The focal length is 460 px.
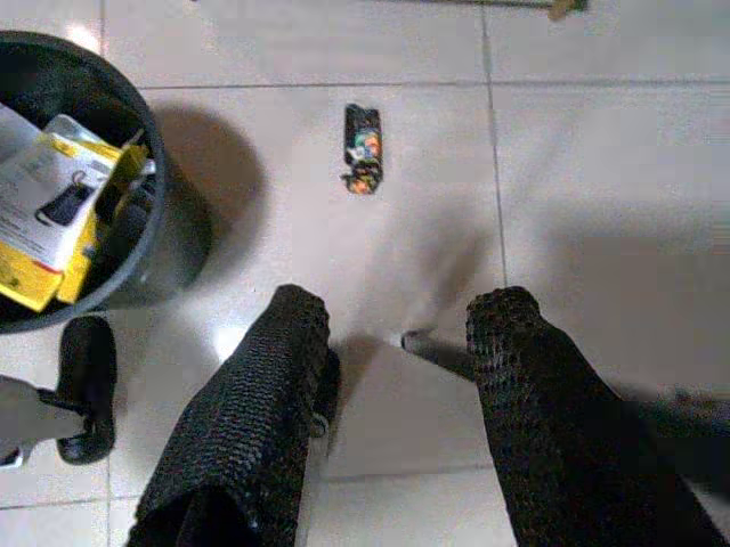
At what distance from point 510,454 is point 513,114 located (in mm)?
680

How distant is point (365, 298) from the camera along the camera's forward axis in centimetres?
64.4

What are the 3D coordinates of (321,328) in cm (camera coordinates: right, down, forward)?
(-0.9, 1.2, 9.3)

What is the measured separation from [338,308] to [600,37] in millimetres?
564

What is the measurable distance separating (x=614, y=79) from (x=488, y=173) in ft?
0.806

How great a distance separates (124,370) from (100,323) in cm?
7.2

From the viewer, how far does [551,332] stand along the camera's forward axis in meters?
0.081

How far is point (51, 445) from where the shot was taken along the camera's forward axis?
1.992ft

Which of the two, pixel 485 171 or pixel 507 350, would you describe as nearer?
pixel 507 350

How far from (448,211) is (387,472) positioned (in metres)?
0.370

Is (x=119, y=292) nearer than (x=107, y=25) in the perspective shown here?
Yes

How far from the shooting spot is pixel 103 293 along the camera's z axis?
39.1cm

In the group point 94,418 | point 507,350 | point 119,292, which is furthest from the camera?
point 94,418

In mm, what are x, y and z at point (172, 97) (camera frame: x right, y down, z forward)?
(-273, -242, 649)

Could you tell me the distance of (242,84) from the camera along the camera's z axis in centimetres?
65.0

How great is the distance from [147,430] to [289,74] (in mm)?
527

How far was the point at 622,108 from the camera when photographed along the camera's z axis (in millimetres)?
692

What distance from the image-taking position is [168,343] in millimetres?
625

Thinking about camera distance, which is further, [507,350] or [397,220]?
[397,220]

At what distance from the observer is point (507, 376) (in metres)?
0.080

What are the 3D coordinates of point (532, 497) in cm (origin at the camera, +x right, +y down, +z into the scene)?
(2.4, 3.4, 6.8)

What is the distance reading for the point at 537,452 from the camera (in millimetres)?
66

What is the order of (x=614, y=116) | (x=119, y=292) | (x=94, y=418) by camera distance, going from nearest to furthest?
(x=119, y=292) → (x=94, y=418) → (x=614, y=116)
